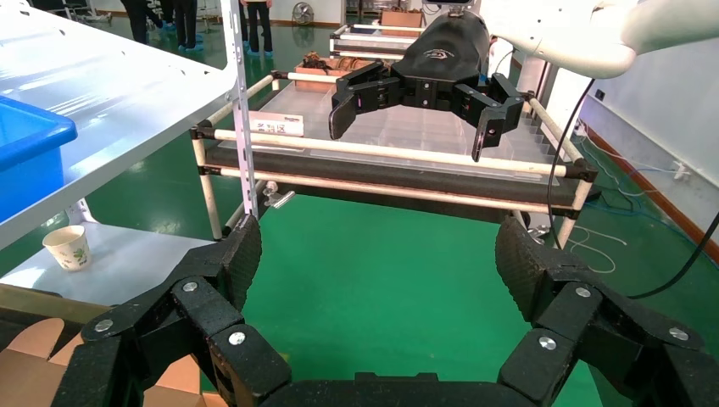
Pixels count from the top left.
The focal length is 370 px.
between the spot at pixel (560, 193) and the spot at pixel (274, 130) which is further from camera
the spot at pixel (274, 130)
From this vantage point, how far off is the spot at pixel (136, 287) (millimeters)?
approximately 772 millimetres
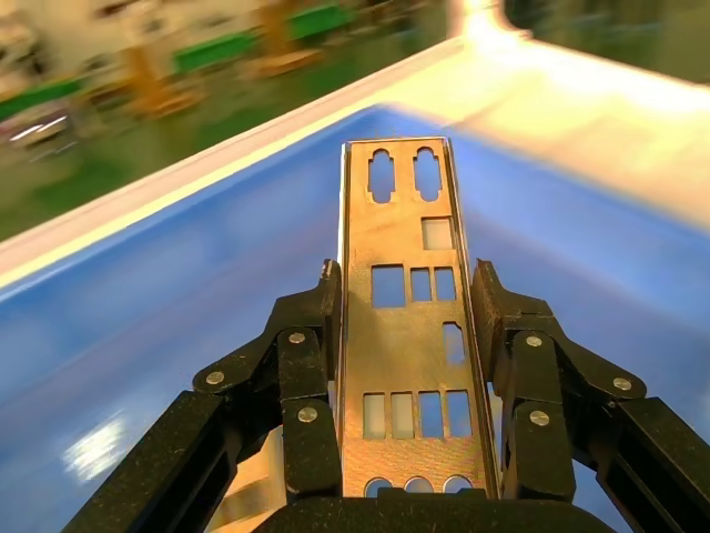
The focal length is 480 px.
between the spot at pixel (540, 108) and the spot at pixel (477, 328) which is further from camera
the spot at pixel (540, 108)
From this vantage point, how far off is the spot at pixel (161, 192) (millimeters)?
approximately 494 millimetres
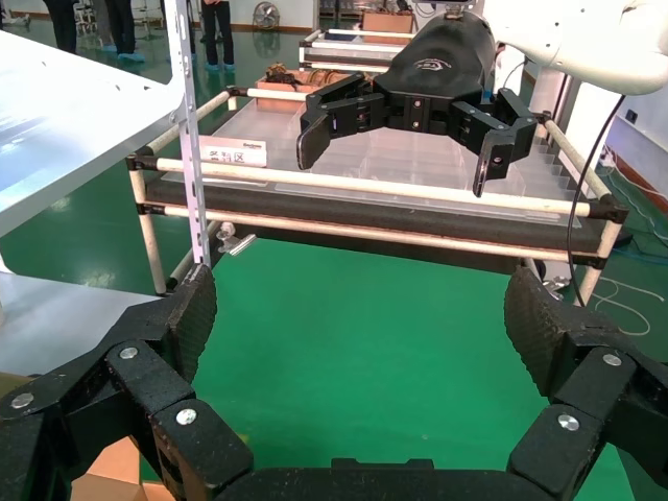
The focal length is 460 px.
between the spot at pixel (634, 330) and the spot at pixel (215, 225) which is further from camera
the spot at pixel (634, 330)
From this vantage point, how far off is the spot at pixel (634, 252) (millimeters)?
approximately 2441 millimetres
